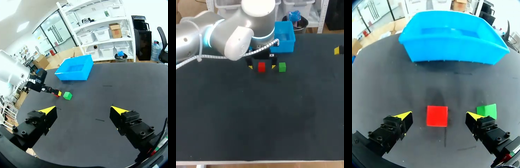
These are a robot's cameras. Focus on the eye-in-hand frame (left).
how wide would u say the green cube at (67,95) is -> 4.3 cm.
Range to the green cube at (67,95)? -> 35.3 cm.
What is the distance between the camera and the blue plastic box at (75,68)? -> 54.2 cm.
